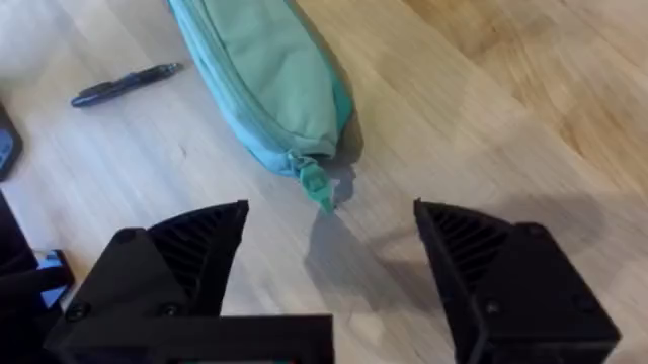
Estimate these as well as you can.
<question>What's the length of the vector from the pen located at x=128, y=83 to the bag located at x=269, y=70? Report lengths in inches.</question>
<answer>Best guess: 8.0 inches.</answer>
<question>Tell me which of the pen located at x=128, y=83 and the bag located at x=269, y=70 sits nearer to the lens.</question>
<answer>The bag is in front.</answer>
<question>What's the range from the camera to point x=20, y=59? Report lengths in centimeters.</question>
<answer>The depth is 43.8 centimeters.</answer>
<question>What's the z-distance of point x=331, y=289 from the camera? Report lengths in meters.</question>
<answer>Its depth is about 0.276 meters.</answer>
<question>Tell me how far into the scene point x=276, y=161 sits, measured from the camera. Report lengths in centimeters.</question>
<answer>The camera is 23.7 centimeters from point x=276, y=161.</answer>
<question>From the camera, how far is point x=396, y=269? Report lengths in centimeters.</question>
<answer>Approximately 25.7 centimeters.</answer>
